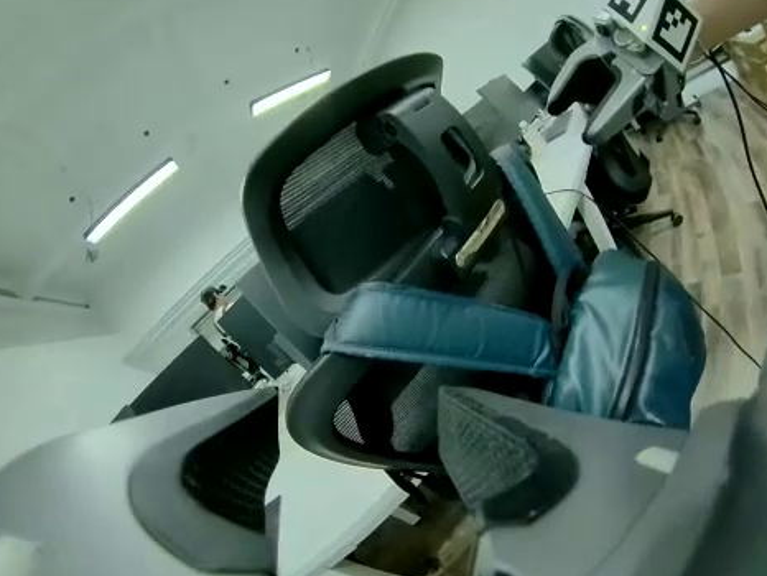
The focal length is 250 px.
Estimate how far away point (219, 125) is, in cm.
250.8
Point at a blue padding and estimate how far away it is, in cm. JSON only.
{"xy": [387, 320], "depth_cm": 18.8}
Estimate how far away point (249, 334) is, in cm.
99.7
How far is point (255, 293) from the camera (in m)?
0.638
